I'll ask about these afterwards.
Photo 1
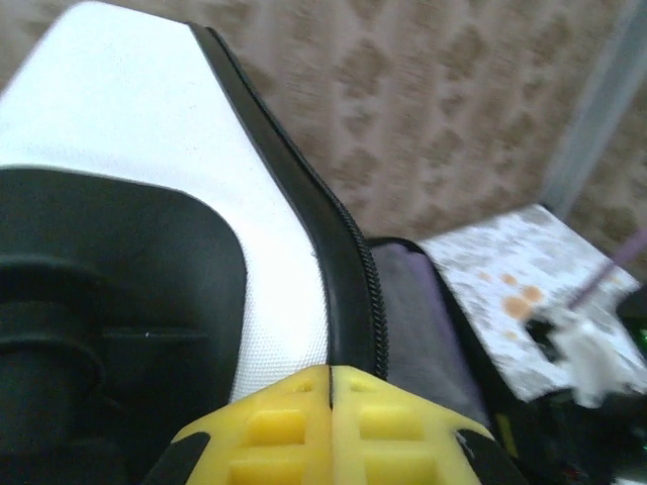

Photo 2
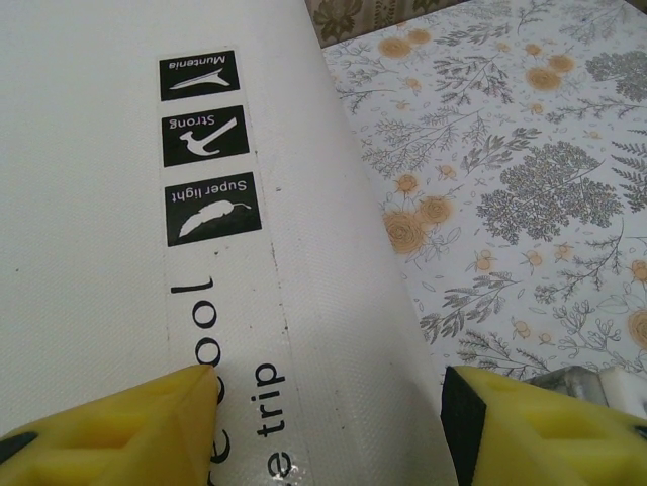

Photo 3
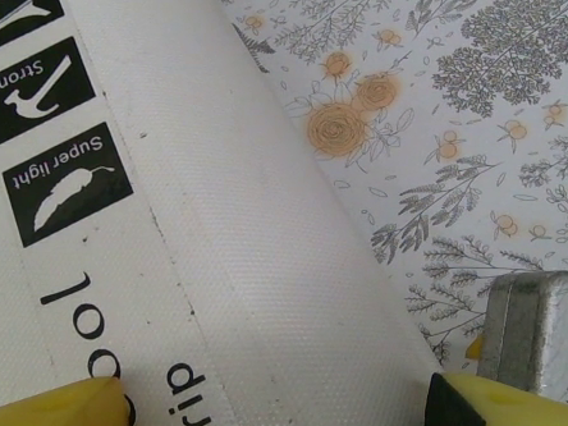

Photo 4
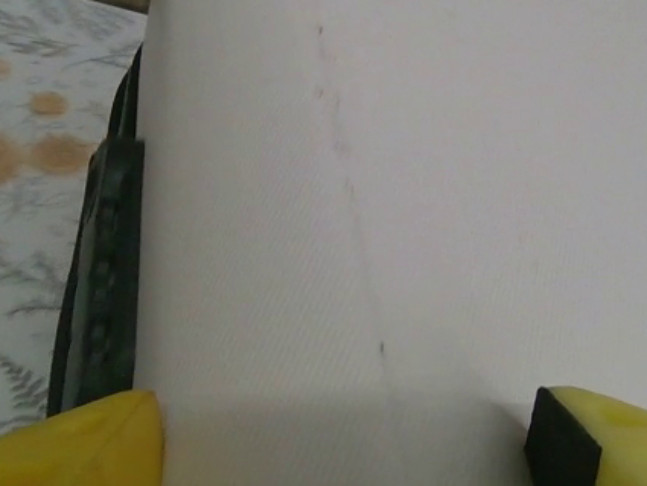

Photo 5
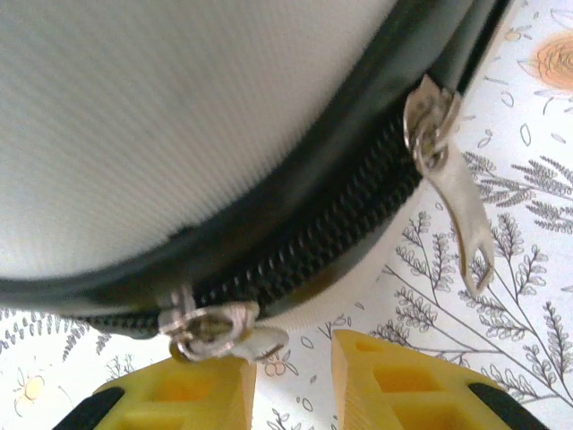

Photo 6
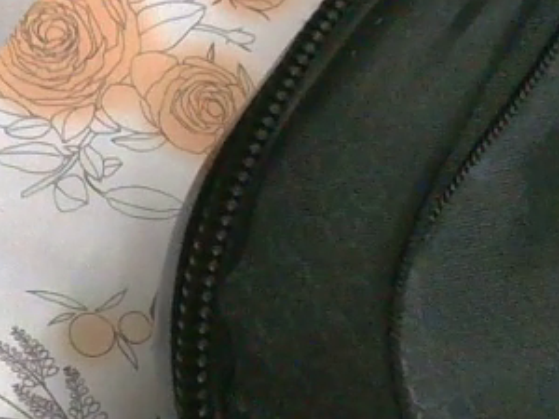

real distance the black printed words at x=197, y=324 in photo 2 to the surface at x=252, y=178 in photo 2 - 4.3 centimeters
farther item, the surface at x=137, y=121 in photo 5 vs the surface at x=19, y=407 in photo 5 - the surface at x=19, y=407 in photo 5
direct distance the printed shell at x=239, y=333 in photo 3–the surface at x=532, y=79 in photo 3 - 32.0 centimeters
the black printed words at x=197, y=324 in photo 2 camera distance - 9.4 centimeters
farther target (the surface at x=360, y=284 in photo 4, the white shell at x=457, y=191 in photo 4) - the white shell at x=457, y=191 in photo 4
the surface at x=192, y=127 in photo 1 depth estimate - 17.5 centimeters
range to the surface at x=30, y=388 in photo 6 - 17.1 centimeters
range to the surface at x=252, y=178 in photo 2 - 11.3 centimeters
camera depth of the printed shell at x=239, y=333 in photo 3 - 11.6 centimeters
